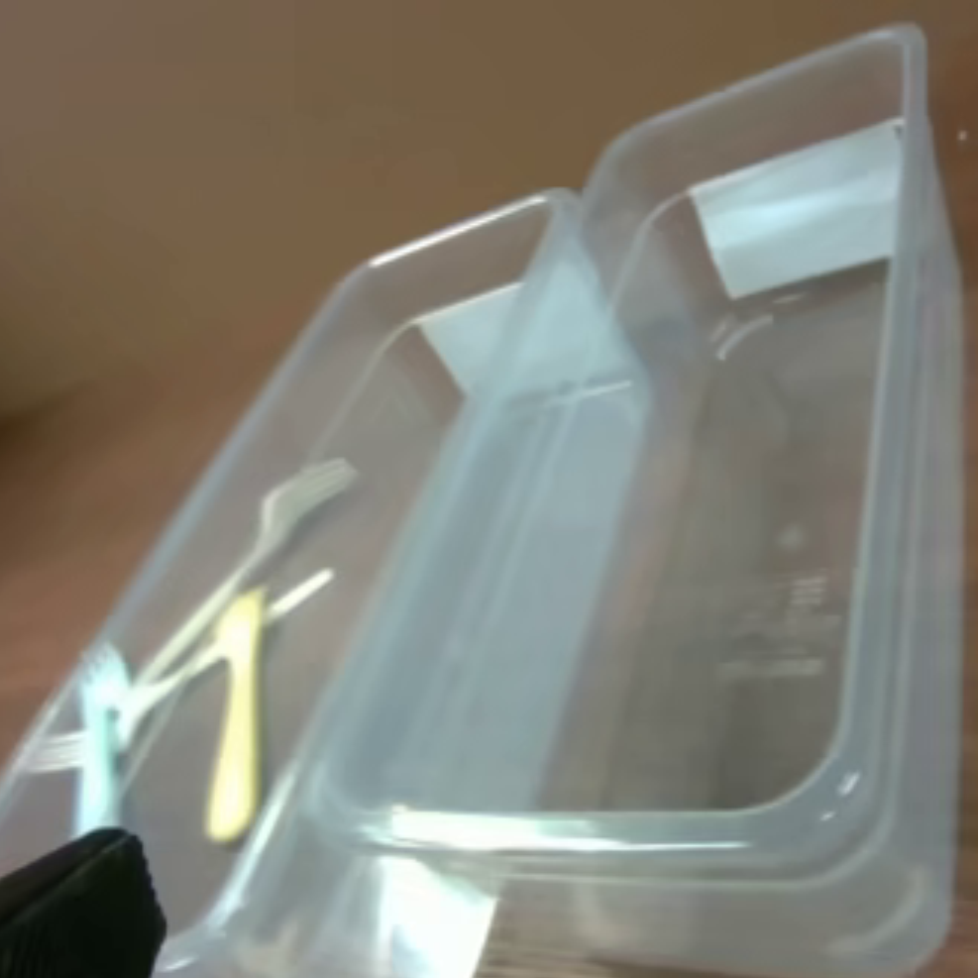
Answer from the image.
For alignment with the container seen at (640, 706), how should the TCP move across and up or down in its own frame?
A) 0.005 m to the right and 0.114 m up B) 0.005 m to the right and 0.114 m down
B)
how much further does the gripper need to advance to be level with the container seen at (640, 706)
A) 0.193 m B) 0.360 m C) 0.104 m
A)
